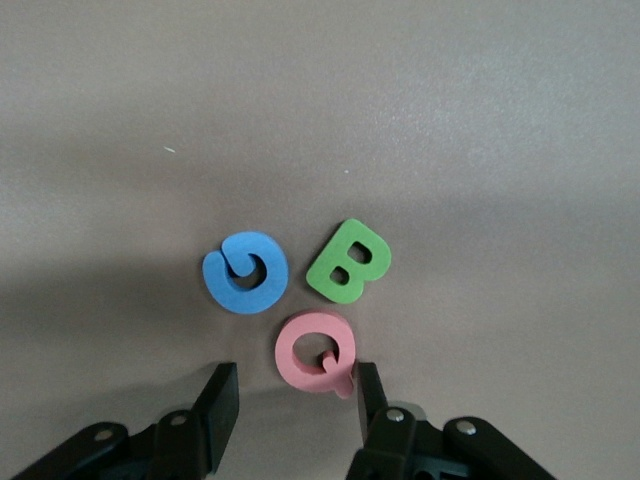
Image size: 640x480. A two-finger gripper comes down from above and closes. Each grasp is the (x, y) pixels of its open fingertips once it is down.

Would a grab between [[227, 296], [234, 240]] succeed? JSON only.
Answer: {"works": false, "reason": "too_narrow"}

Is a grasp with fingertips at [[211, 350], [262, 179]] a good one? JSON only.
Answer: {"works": true}

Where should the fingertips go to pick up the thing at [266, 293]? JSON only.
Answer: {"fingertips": [[226, 219], [255, 324]]}

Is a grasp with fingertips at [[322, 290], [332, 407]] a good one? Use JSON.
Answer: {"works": false, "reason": "blocked"}

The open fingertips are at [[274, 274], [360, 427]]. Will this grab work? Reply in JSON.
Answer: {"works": false, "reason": "blocked"}

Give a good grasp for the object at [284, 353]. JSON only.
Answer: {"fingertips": [[250, 351], [378, 346]]}

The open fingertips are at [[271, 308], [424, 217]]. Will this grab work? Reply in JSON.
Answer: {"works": false, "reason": "blocked"}

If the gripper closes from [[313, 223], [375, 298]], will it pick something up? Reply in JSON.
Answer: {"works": true}

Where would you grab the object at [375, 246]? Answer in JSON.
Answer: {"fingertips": [[296, 202], [396, 314]]}

